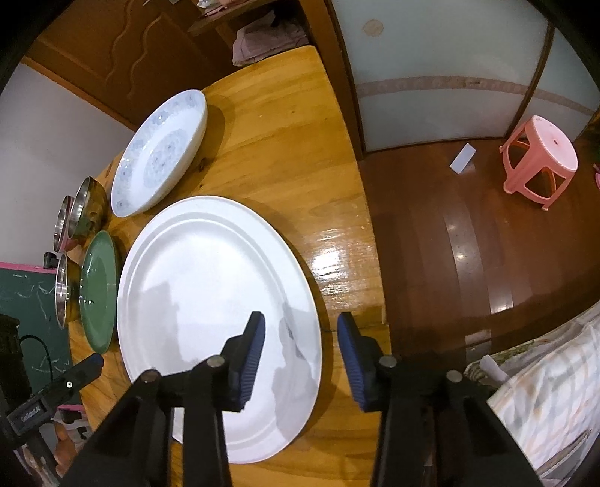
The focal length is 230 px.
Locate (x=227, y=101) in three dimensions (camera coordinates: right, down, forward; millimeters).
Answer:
(-88, -187, 217)

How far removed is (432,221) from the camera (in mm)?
739

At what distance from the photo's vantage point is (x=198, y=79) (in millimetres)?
884

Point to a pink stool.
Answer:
[540, 161]

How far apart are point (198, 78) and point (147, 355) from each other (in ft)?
4.454

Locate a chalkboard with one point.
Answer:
[30, 315]

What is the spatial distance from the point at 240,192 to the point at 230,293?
3.23 inches

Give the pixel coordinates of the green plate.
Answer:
(99, 292)

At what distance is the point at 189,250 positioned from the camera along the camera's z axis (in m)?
0.180

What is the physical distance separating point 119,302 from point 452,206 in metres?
0.968

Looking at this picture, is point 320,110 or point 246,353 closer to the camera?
point 246,353

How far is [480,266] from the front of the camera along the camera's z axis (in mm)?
648

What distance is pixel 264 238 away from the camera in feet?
0.471

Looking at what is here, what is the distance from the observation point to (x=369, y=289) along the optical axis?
0.135 m

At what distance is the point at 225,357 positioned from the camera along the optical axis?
82 mm

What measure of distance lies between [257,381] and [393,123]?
34.03 inches

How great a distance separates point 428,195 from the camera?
2.481ft

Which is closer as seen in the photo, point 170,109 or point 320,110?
point 320,110

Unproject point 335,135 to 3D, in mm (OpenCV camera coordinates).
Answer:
(27, -96, 161)

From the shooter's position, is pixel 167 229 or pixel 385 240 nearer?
pixel 167 229
